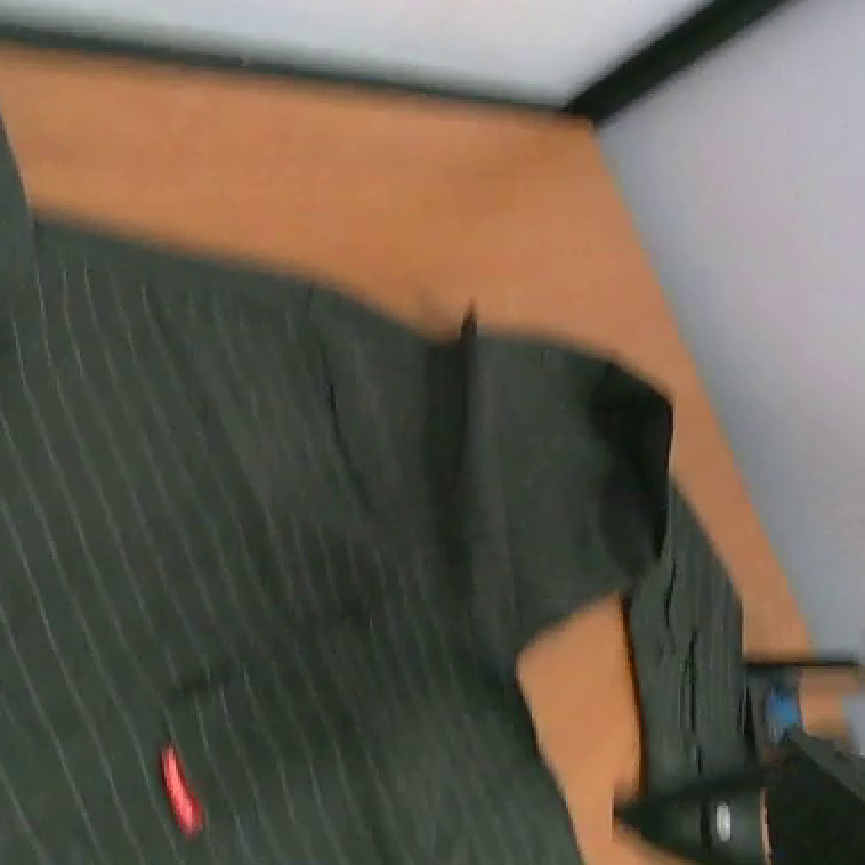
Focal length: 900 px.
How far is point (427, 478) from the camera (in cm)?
41.1
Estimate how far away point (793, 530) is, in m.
0.689
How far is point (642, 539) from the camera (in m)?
0.507
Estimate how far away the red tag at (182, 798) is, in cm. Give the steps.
Physical span ≈ 2.9 cm
Opposite edges: (162, 750), (197, 834)
Span in pixels = √((197 - 162)² + (834 - 750)²) = 91 px
Distance from the camera = focal length · physical span / span in pixels = 900 · 2.9 / 91 = 28.7 cm
